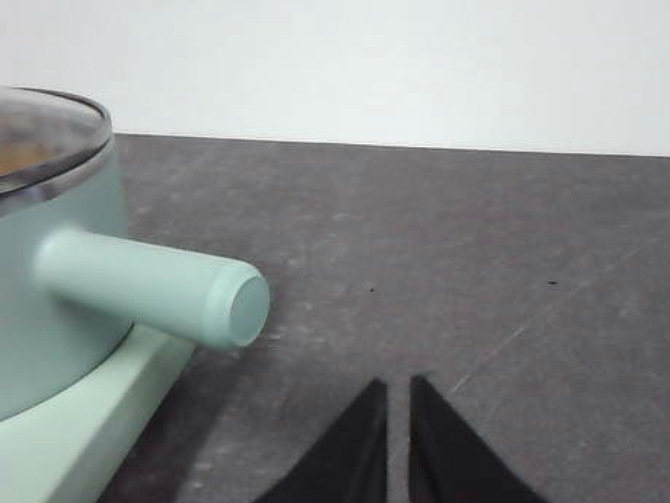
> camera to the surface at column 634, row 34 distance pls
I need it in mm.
~638 millimetres
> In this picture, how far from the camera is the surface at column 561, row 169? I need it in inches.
~25.7 inches
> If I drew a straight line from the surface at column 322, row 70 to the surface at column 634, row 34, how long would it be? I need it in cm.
~32.4 centimetres
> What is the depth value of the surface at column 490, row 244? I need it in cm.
~50.9 centimetres
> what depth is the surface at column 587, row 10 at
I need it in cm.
~63.8 centimetres
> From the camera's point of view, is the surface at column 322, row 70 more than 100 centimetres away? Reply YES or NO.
NO
